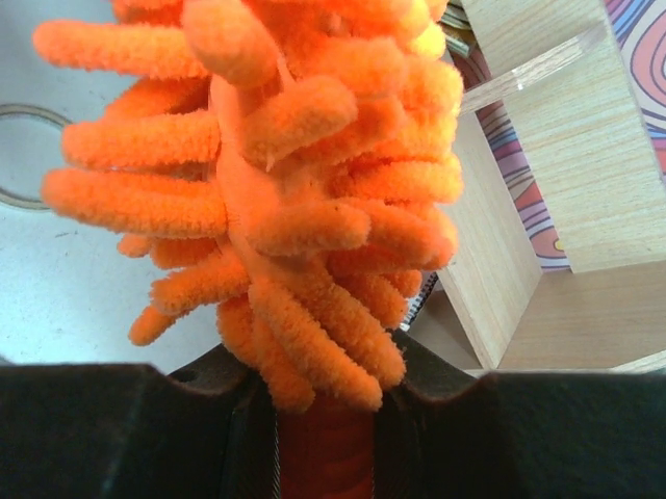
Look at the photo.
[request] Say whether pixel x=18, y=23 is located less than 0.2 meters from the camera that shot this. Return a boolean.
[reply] False
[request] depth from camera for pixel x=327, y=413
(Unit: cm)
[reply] 8.5 centimeters.
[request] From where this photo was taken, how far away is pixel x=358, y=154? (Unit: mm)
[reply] It's 81 millimeters away.
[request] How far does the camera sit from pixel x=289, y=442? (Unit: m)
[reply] 0.091 meters.
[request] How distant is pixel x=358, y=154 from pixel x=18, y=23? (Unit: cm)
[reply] approx 44.1 centimeters
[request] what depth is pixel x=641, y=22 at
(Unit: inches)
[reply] It's roughly 19.1 inches from the lens.
